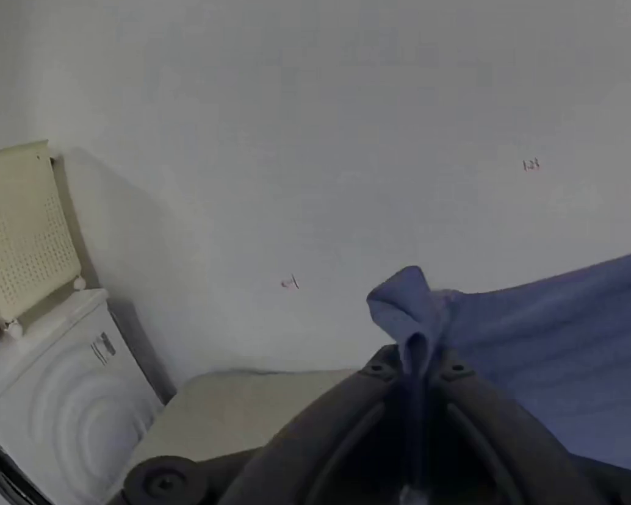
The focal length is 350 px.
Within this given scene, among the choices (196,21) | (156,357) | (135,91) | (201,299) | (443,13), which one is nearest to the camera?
(443,13)

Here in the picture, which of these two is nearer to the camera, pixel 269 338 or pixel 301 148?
pixel 301 148

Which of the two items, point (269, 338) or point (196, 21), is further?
point (269, 338)

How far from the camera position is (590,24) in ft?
1.58

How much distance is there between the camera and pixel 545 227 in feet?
2.28

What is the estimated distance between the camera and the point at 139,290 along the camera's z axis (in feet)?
3.61

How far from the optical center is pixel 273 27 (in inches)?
27.41

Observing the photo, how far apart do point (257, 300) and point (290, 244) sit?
205 millimetres

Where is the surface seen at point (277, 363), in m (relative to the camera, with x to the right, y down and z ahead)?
(-0.128, 0.338, 1.044)

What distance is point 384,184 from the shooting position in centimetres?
76.2

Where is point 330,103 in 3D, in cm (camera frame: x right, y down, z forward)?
(2.2, -32.8, 72.7)

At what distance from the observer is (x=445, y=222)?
2.484ft

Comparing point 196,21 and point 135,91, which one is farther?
point 135,91

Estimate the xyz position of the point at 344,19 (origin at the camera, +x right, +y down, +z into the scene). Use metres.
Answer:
(0.035, -0.509, 0.649)

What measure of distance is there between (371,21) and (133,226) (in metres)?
0.88

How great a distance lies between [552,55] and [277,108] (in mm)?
648

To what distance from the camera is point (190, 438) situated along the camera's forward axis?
2.631 ft

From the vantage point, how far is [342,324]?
929 millimetres

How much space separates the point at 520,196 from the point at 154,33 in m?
1.05

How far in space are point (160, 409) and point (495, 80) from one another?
140.1cm

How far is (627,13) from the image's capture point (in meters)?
0.43

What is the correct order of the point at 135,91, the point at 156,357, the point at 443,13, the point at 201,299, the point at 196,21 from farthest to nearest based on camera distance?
the point at 156,357 → the point at 201,299 → the point at 135,91 → the point at 196,21 → the point at 443,13

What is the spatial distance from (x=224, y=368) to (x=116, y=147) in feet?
2.46
